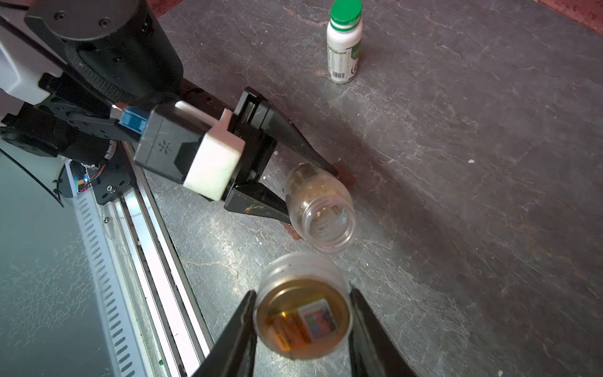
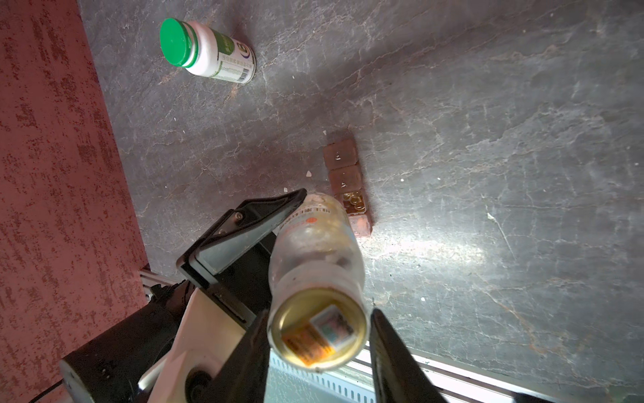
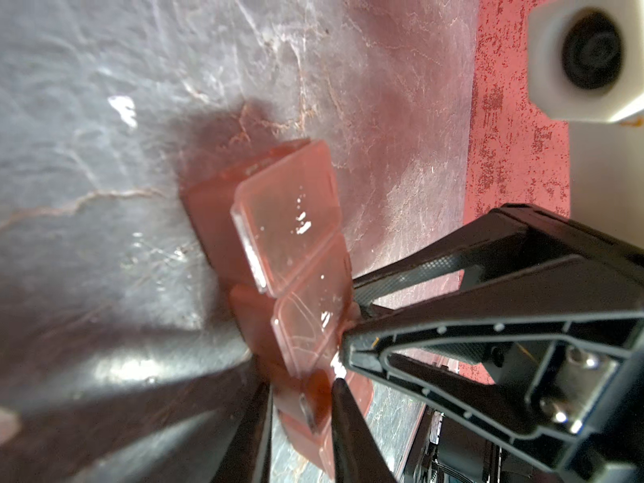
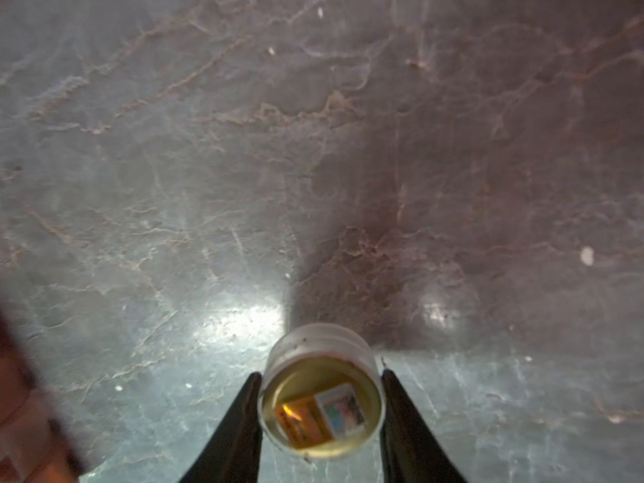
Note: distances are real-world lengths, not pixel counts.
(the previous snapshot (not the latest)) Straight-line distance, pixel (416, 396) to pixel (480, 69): 0.622 meters.
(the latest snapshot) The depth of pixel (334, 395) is 0.080 meters.
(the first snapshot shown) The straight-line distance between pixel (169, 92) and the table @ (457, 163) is 0.360 meters.
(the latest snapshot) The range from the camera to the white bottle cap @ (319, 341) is 0.085 meters.
